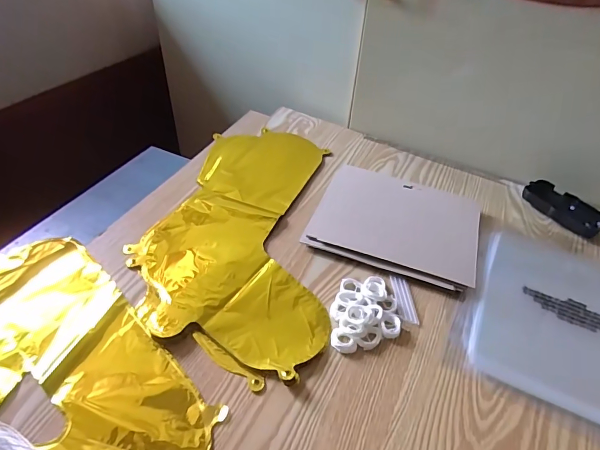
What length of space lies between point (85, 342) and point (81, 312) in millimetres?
41

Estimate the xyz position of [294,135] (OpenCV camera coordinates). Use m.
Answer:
(-0.010, -0.157, 0.713)

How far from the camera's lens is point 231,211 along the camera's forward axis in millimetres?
560

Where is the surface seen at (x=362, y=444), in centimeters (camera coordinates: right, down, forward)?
(5.5, 19.4, 36.0)

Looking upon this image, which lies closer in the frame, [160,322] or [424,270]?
[160,322]

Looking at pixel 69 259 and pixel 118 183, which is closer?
pixel 69 259

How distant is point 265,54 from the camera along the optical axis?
982 mm

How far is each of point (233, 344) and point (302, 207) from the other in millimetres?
233

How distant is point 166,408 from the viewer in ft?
1.216

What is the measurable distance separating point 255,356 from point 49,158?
2.604ft

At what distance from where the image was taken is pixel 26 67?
3.011 feet

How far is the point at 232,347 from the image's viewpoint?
0.415m

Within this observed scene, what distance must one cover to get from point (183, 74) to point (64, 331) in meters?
0.725

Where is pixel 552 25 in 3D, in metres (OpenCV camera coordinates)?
(0.381, -0.302, 0.616)

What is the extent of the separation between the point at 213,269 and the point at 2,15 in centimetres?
76.9

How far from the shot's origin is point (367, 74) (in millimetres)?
731

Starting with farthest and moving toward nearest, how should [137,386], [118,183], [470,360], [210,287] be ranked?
[118,183] > [210,287] > [470,360] > [137,386]

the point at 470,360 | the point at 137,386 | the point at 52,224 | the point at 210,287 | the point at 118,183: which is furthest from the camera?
the point at 118,183

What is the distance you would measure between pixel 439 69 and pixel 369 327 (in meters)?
0.510

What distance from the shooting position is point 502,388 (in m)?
0.404

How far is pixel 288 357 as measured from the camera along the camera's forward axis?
407 millimetres

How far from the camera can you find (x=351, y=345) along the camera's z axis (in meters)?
0.422
